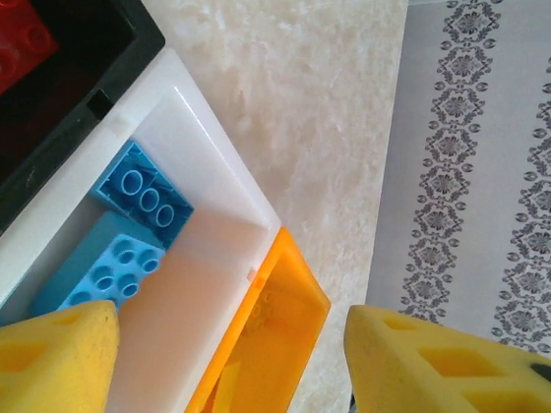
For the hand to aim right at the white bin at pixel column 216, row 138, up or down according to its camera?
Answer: up
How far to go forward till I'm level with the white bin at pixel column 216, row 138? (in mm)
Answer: 86
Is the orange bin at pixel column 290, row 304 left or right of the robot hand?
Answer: right
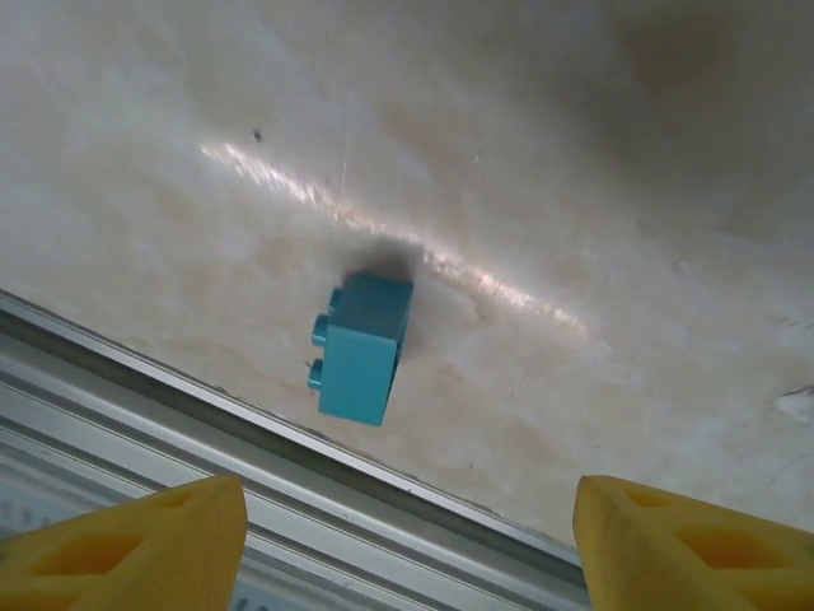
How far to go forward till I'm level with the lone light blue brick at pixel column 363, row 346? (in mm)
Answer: 46
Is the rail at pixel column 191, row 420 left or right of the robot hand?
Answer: left
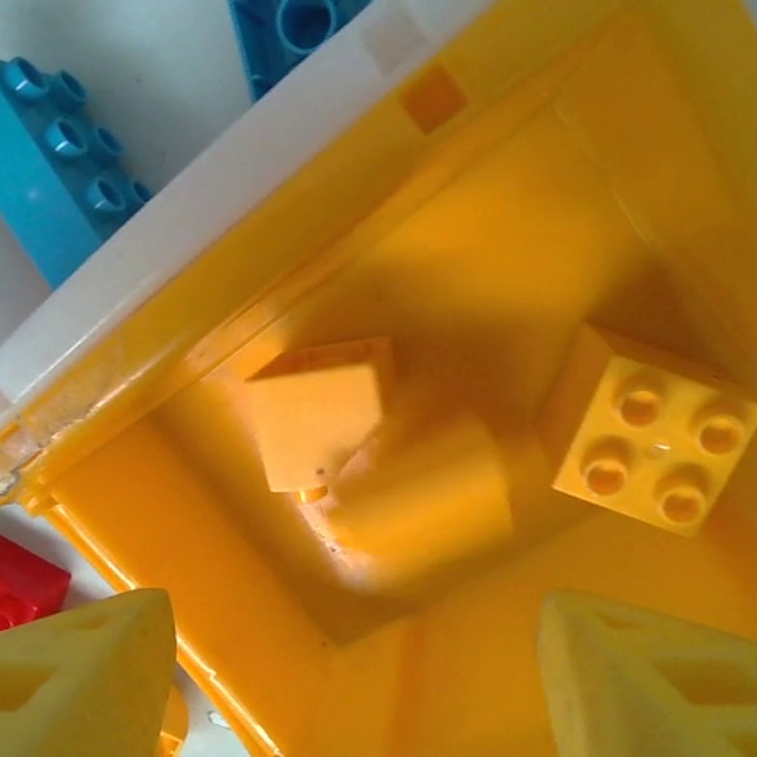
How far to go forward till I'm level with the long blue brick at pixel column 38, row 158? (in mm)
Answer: 81
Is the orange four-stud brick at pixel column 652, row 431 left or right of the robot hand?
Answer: right
